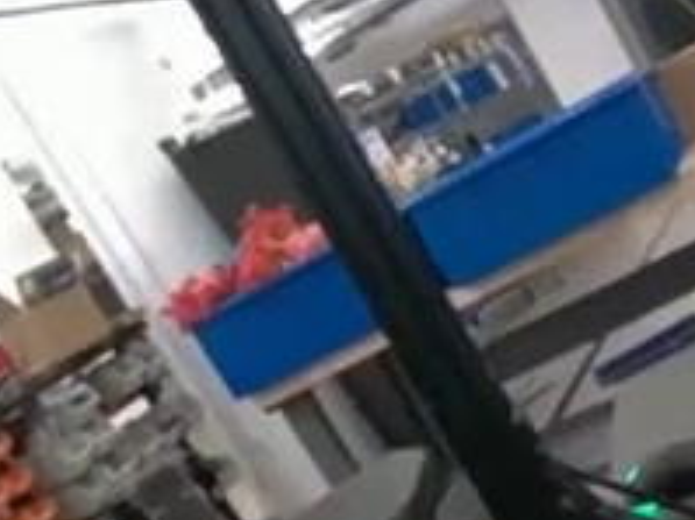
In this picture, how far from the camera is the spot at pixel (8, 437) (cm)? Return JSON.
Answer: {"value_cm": 387}
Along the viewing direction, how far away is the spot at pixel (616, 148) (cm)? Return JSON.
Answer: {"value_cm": 225}
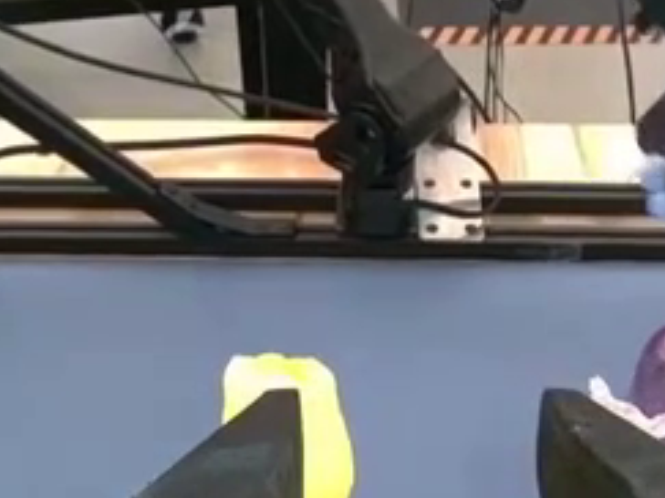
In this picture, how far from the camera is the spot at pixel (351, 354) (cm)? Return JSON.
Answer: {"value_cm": 64}
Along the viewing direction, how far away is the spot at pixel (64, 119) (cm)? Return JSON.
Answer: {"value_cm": 64}
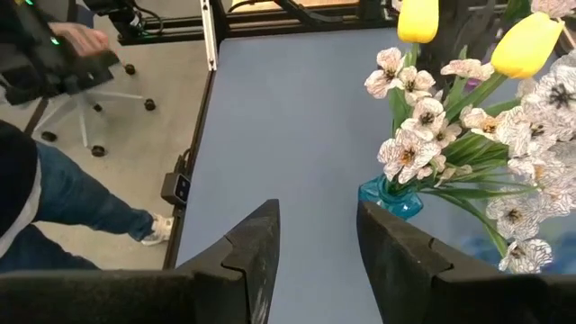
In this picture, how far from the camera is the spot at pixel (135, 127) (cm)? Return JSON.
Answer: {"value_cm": 175}
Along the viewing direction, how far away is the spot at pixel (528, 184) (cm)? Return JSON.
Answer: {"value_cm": 20}
